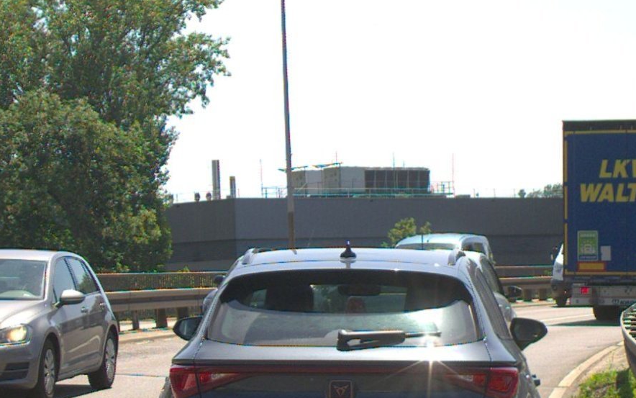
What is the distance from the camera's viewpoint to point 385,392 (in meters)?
9.90

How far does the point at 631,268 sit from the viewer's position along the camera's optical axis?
48636 mm

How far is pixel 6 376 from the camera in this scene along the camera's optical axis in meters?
22.7

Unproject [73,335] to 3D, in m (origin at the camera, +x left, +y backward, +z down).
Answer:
(2.32, -23.26, 1.29)

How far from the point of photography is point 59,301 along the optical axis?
23.5 metres

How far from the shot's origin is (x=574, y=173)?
1926 inches

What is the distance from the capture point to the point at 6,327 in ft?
75.2

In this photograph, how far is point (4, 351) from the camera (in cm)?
2266

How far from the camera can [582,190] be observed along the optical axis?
48.5m

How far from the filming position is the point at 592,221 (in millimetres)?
48911

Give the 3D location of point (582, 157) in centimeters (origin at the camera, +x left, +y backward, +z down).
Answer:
(-517, -4853, -79)
